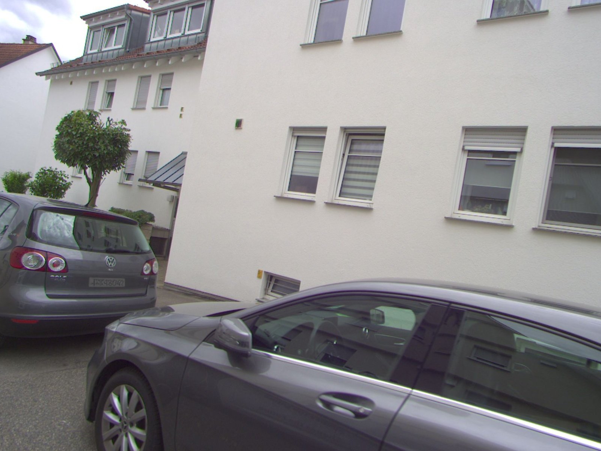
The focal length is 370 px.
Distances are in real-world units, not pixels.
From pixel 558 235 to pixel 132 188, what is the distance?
13386mm

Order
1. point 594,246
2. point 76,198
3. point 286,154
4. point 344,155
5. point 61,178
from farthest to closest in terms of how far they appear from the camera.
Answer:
point 76,198 → point 61,178 → point 286,154 → point 344,155 → point 594,246

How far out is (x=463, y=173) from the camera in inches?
207

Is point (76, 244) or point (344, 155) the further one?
point (344, 155)

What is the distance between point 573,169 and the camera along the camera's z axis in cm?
458

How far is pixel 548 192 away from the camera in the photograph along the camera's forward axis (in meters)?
4.62

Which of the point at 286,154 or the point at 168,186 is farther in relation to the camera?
the point at 168,186

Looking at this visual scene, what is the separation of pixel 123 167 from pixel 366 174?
11.3 metres

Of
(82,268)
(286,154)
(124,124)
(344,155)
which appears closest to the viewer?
(82,268)

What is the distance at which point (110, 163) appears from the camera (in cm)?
1185

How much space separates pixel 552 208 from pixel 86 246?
573cm

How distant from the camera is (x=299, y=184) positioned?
752 centimetres

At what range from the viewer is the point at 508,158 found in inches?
201

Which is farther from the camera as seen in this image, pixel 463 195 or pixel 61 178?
pixel 61 178

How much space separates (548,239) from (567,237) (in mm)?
207

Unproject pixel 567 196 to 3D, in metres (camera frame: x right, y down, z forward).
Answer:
(3.42, -0.36, 4.57)

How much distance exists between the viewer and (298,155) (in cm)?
702

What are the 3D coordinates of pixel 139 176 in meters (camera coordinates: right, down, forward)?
(-5.76, -1.69, 13.80)

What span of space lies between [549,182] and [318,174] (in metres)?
3.61

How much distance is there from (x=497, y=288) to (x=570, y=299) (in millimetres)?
801

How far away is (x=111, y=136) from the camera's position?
37.8 feet

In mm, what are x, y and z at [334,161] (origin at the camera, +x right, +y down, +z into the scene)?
(581, -1056, 6354)

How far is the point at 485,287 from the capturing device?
15.8 feet
